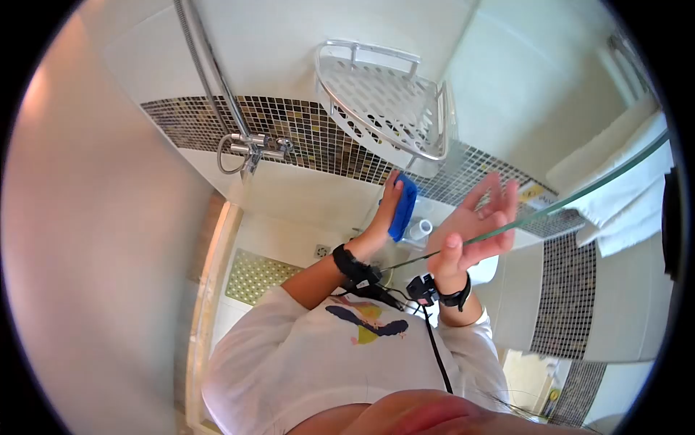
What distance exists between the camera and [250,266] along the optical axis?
53.46 inches

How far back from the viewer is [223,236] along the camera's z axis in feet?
4.262

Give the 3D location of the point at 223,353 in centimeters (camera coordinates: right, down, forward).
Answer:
(-13.3, 14.5, 19.5)

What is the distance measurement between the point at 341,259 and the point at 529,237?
3.012 feet

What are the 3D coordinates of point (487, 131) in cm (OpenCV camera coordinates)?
(34.6, -22.3, 40.9)

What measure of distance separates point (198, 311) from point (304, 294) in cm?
118.7

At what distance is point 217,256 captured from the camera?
4.123 ft

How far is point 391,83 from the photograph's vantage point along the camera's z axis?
29.6 centimetres

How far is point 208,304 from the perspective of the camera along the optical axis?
115.6 centimetres

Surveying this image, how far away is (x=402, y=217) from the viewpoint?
352 mm

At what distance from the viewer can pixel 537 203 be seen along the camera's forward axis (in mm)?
523

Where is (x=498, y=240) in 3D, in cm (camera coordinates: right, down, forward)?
(14.2, 1.4, 16.5)

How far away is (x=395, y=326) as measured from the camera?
299 millimetres

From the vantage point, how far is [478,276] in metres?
0.839
